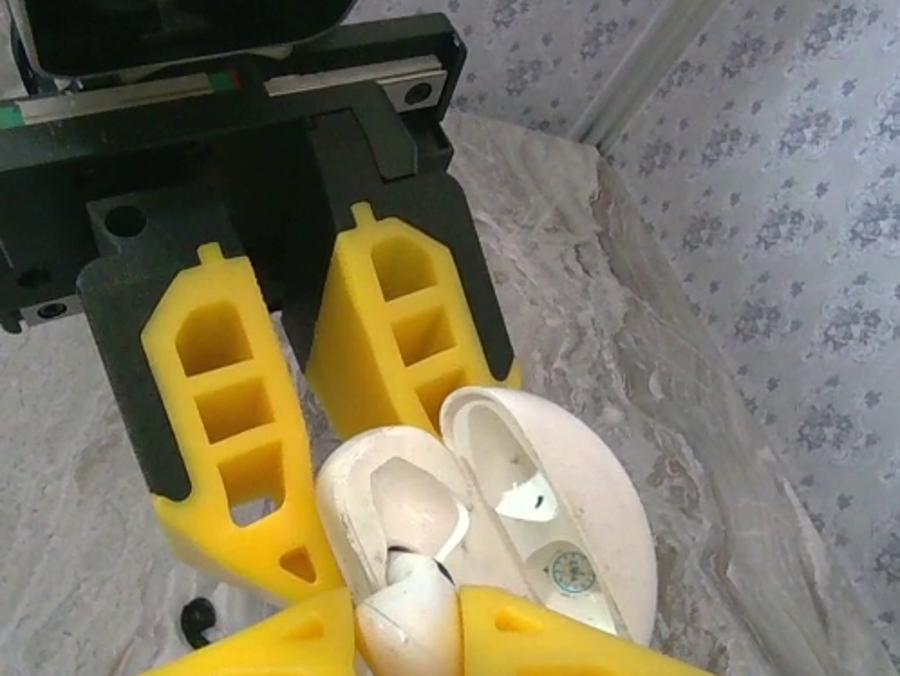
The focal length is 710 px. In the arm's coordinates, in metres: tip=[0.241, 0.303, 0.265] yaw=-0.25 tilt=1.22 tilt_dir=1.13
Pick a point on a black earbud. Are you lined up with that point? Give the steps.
Black earbud: at (196, 622)
Spot straight below the gripper: (411, 627)
Gap right in the image ≈ 0.011 m, ignoring height (the point only appears left of the landing spot because of the viewpoint)
Gap up in the image ≈ 0.089 m
Image right, in the arm's axes = (cos(yaw), sin(yaw)) = (cos(-0.25), sin(-0.25)) = (0.969, -0.247)
Image up, in the arm's axes = (-sin(yaw), cos(yaw)) = (0.247, 0.969)
Move = gap right · image right + gap up · image up = 0.011 · (0.969, -0.247) + 0.089 · (0.247, 0.969) = (0.033, 0.084) m
Goal = tip + move = (0.241, 0.303) + (0.033, 0.084) = (0.274, 0.387) m
Length of the move = √(0.033² + 0.084²) = 0.090 m
Lined up (within 0.02 m)? 0.090 ≥ 0.02, so no
